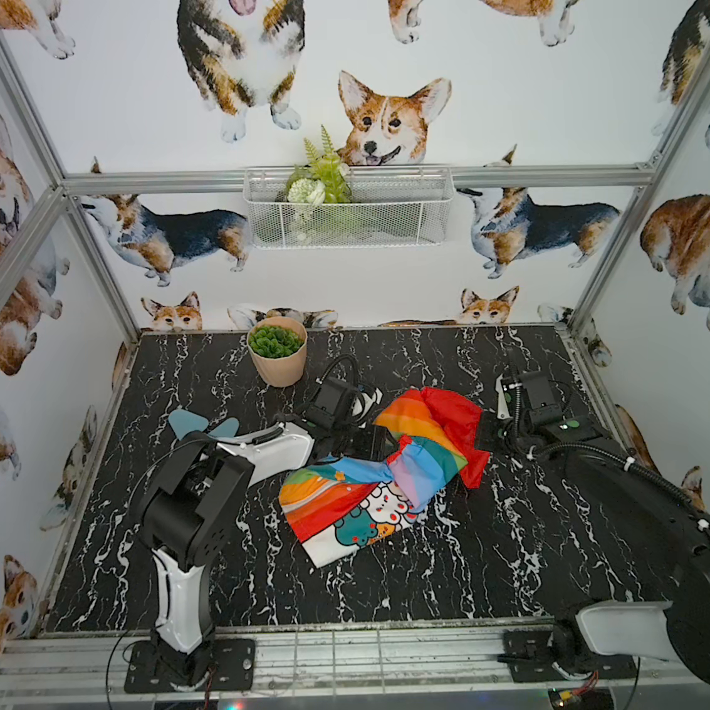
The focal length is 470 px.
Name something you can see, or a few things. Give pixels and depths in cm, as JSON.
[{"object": "green succulent plant", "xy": [269, 342], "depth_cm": 104.0}]
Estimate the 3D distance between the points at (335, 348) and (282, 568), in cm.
55.4
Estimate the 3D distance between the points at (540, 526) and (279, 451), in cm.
57.2
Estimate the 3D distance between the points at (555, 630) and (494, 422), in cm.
31.6
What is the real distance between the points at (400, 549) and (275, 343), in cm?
49.7
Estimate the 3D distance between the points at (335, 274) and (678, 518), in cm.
86.9
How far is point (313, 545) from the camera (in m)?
0.85
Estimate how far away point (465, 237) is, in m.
1.08
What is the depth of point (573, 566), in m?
0.85
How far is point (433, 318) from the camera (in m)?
1.28
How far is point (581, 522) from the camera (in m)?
0.91
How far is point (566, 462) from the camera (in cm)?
59.7
